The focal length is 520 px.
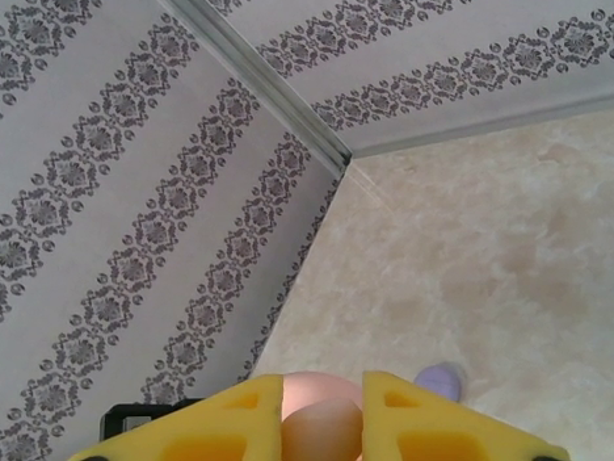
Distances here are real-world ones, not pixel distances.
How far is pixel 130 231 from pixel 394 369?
391 mm

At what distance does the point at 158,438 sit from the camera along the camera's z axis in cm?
7.1

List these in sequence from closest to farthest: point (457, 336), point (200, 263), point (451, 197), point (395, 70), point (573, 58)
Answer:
point (457, 336) → point (573, 58) → point (451, 197) → point (395, 70) → point (200, 263)

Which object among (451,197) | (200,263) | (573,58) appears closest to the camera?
(573,58)

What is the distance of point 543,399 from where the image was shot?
0.445 metres

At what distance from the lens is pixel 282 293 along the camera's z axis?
87.0 cm

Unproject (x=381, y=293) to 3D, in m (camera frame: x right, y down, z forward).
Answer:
(0.094, 0.079, 0.655)

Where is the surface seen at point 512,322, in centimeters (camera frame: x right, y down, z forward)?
(20.3, 9.0, 50.7)

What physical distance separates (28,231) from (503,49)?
0.614 meters

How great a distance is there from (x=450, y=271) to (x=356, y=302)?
13.7 cm

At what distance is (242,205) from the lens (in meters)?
0.824

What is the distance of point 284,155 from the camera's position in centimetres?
88.3

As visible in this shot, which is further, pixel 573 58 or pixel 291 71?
pixel 291 71

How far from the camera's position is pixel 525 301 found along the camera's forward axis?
510 millimetres

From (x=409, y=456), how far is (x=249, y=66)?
2.659 ft

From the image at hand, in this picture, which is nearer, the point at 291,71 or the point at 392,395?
the point at 392,395

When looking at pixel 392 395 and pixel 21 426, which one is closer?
pixel 392 395

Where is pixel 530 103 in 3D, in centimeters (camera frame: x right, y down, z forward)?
(29.5, -16.8, 66.3)

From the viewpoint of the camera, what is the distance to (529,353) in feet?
1.566

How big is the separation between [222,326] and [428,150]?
406 mm

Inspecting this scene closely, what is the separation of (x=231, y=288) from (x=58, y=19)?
439 millimetres

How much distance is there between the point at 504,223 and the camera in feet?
1.910

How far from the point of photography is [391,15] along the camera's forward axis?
639mm
